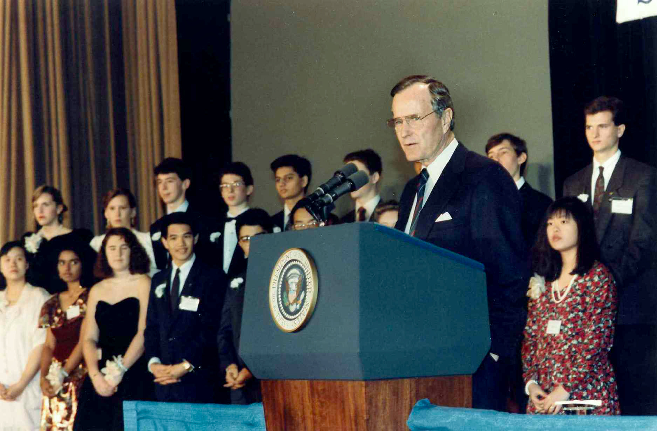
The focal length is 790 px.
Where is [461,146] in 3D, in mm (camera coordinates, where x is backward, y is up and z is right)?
(-2164, 190, 366)

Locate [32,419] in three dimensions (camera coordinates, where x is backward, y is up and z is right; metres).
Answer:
(-5.01, -1.30, -1.88)

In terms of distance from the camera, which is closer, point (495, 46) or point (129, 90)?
point (495, 46)

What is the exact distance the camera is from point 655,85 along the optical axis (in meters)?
4.03

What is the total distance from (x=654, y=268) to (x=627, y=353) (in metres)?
0.42

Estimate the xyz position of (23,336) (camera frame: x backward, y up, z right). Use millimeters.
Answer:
(-5145, -793, -1992)

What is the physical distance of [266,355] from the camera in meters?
1.57

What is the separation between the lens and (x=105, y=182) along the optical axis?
707 cm

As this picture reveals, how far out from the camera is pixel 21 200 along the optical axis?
6680mm

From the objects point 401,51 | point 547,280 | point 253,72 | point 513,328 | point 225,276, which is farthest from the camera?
point 253,72

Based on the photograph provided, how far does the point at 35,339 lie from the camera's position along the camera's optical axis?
5109mm

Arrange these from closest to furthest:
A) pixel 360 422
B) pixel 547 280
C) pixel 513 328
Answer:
pixel 360 422 → pixel 513 328 → pixel 547 280

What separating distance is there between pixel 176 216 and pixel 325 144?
6.41 ft

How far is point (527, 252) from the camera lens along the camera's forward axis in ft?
12.3

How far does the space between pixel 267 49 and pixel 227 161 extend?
1.03m

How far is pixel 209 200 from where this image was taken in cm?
658

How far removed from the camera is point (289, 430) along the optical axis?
1.51m

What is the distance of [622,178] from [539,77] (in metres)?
1.31

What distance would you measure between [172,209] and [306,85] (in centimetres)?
186

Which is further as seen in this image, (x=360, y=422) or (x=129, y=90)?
(x=129, y=90)

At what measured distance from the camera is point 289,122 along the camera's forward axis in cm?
665

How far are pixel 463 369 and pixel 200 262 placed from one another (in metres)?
3.09

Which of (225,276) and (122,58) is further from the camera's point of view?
(122,58)
